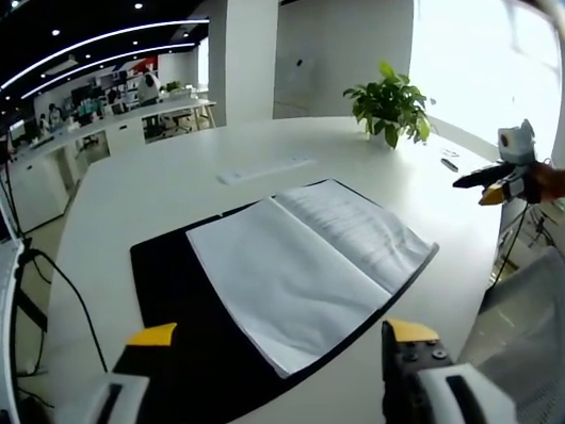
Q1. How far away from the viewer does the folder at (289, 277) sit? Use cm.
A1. 30.1 centimetres

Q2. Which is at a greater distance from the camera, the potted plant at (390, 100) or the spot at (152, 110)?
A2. the spot at (152, 110)

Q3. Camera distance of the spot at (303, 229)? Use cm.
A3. 38.0 centimetres

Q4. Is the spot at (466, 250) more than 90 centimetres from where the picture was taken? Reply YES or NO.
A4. NO

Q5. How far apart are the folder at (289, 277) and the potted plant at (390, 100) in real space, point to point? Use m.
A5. 0.827 metres

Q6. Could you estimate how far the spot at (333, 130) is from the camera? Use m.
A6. 1.063 metres

